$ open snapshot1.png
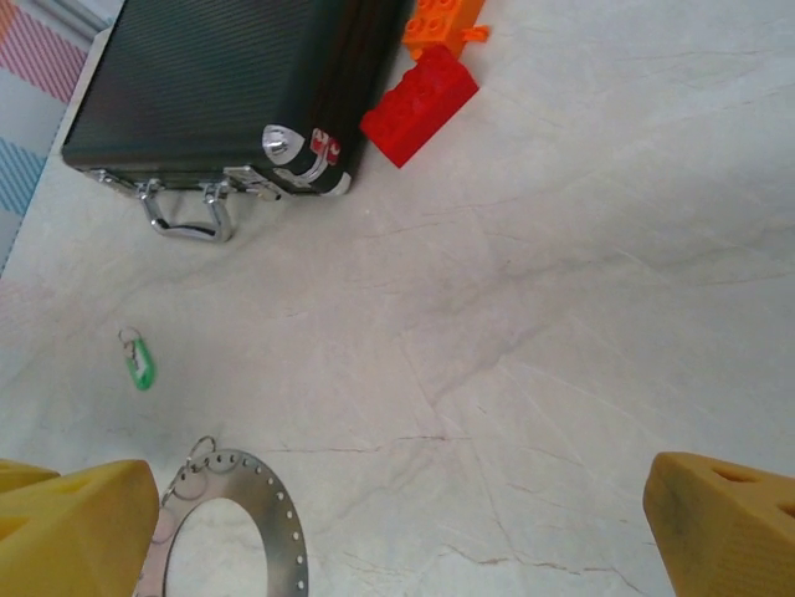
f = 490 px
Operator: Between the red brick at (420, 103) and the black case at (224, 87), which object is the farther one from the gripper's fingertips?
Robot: The black case
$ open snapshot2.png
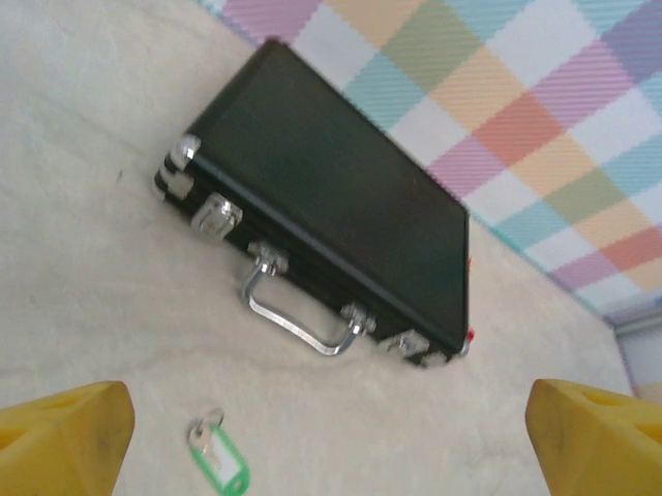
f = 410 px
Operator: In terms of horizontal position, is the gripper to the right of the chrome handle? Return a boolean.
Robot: True
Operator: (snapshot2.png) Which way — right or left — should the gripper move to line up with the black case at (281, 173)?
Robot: Left
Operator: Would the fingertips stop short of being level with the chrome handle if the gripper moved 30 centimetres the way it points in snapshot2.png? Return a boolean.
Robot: False
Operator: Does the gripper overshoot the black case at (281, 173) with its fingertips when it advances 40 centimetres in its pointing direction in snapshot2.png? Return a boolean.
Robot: True
